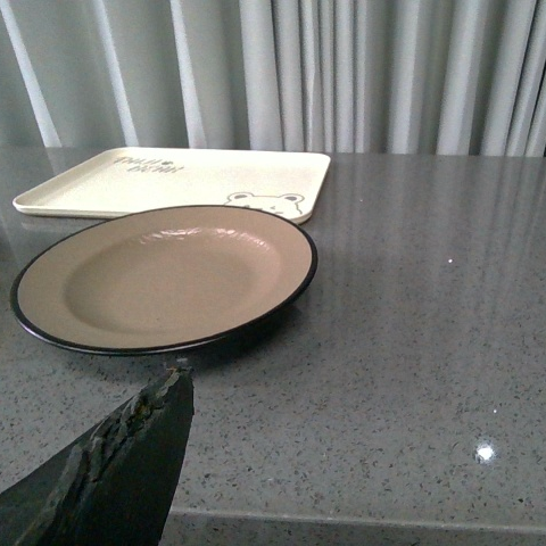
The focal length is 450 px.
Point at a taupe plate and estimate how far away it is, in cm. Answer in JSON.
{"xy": [166, 279], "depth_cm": 38.9}
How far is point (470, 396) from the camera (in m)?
0.295
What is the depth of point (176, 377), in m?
0.092
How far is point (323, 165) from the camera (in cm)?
71.2
